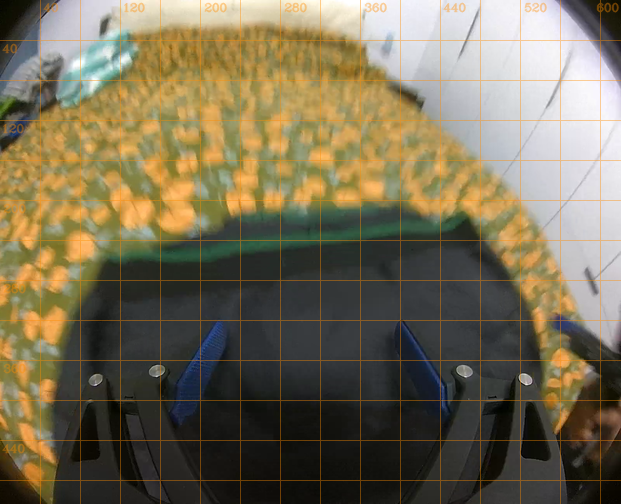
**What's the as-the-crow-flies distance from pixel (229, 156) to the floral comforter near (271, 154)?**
They're about 2.6 inches apart.

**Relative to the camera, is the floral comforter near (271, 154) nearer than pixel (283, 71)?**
yes

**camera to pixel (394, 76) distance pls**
About 56.5 inches from the camera.

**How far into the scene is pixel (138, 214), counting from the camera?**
The camera is 8.9 inches from pixel (138, 214).

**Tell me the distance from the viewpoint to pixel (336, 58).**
Pixel (336, 58) sits about 32.8 inches away.

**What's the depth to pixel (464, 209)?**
The camera is 15.0 inches from pixel (464, 209).

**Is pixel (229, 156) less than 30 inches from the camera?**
yes

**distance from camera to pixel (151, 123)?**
13.8 inches.

